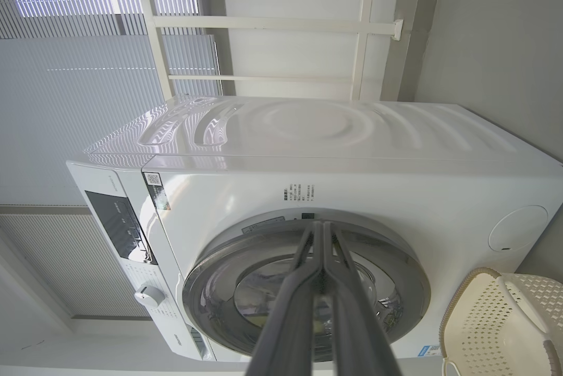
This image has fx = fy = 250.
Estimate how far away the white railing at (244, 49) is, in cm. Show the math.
Actual size ≈ 78.8 cm
Edge pixels: (151, 49), (365, 49)
Size in the image = 365 − 151 = 214 px
Depth = focal length × actual size ÷ size in the image = 250 × 78.8 ÷ 214 = 92.1 cm
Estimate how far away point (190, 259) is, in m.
0.452
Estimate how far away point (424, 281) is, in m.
0.419
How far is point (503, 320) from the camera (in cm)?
53.4
